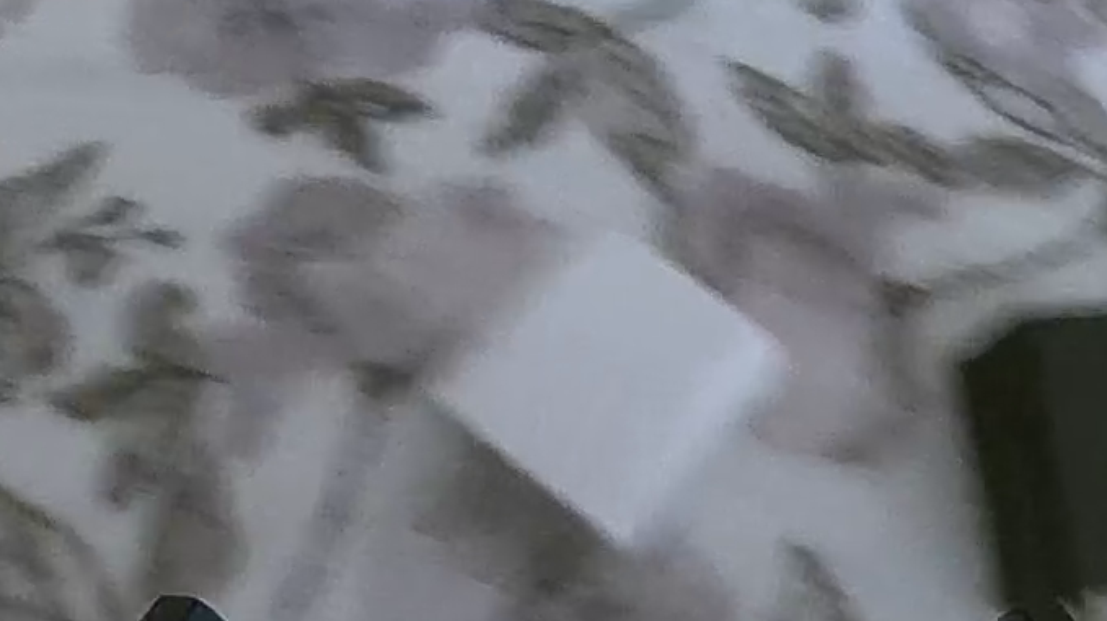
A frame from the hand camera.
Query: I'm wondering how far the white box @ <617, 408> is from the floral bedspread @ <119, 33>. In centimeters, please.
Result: 14.0 centimeters or so.
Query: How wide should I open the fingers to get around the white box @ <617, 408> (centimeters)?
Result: Approximately 4.0 centimeters.
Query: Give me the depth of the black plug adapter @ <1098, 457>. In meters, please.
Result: It's about 0.152 meters away.
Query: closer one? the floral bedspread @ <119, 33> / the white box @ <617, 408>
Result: I'd say the white box.
